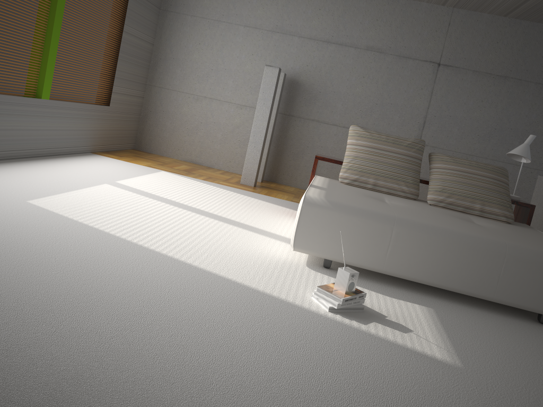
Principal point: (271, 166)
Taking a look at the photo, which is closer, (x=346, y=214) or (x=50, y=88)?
(x=346, y=214)

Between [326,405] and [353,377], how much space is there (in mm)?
288

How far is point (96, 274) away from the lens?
98.3 inches

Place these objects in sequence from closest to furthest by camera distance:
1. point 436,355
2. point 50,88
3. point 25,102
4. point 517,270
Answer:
point 436,355, point 517,270, point 25,102, point 50,88

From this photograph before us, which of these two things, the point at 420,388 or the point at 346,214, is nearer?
the point at 420,388

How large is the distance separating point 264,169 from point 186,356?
541 cm

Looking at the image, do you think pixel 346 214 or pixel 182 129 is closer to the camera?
pixel 346 214

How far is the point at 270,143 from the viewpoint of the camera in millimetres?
7168

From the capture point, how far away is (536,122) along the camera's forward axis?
22.5 ft

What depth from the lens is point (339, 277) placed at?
2788mm

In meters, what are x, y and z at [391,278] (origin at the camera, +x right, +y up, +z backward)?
(0.93, -0.87, -3.62)

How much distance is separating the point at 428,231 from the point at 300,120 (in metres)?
4.27

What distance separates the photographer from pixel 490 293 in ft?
10.7

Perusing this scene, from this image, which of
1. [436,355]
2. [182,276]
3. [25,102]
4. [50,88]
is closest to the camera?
[436,355]

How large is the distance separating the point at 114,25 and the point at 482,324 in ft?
19.7

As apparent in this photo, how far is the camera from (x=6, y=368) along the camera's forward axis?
1586 millimetres

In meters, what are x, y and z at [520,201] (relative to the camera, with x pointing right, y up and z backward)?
(2.53, -0.36, -4.75)

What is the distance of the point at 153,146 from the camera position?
774cm

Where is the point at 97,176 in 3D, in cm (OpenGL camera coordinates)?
(-186, -11, -501)

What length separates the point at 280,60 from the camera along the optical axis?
7.33m

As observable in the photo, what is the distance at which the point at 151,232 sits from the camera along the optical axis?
3.45 m

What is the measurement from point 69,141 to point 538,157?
6.53 m

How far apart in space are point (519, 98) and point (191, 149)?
504 centimetres
